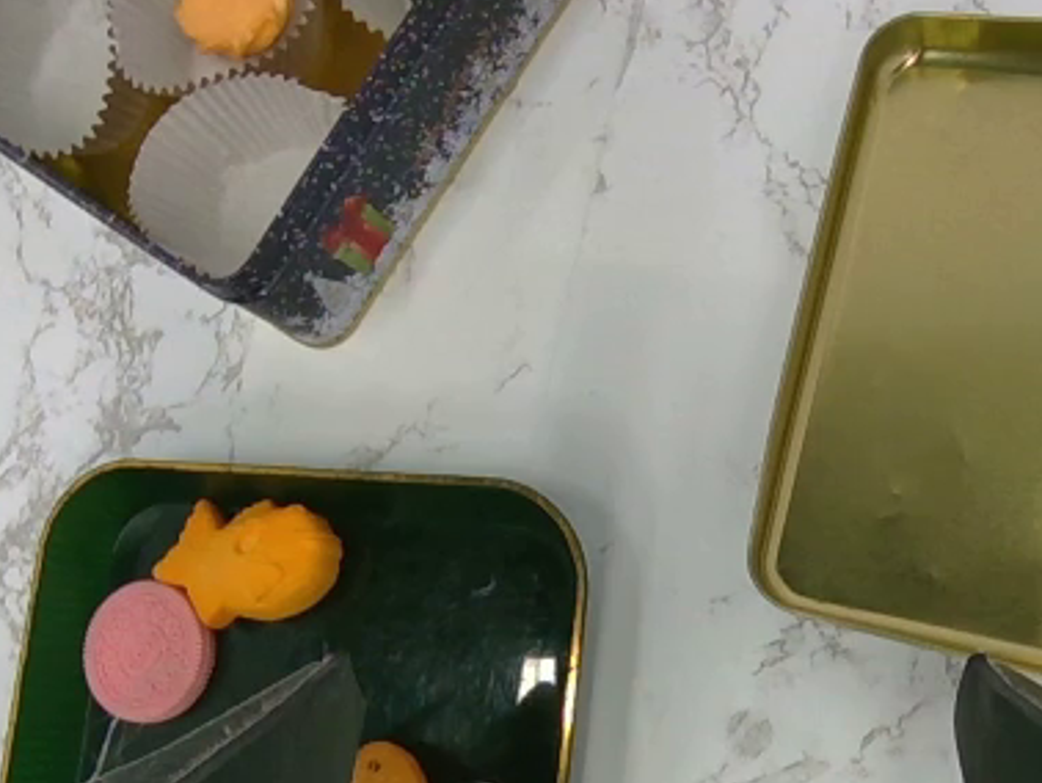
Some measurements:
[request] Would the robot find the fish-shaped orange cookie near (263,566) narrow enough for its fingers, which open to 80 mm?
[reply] Yes.
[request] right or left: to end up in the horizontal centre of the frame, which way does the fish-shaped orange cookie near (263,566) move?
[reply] Right.
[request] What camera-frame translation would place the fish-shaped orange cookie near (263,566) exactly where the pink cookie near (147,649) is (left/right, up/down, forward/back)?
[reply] Left: 43 mm, down: 26 mm, forward: 18 mm.
